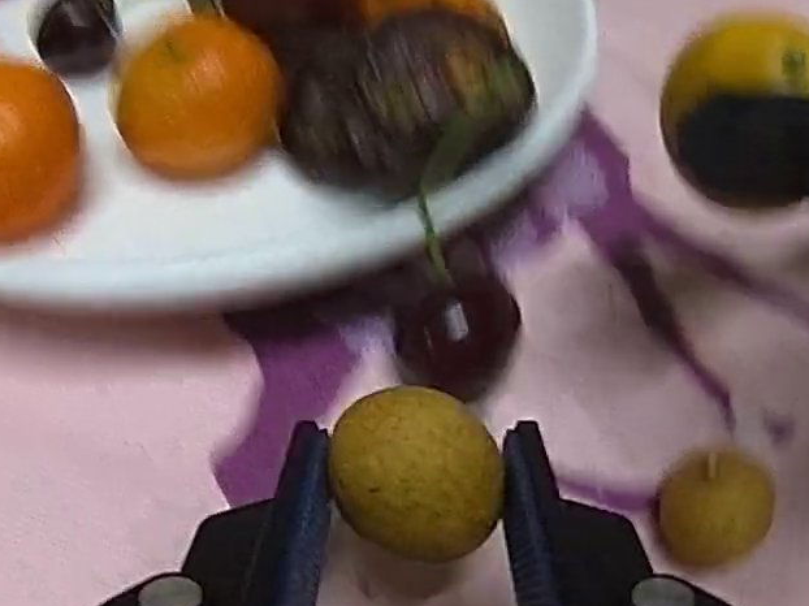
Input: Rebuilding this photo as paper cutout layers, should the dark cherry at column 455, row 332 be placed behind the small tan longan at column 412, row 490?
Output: Yes
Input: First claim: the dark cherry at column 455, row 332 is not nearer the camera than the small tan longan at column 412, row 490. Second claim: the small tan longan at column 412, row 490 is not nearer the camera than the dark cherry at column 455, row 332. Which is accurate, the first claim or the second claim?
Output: The first claim
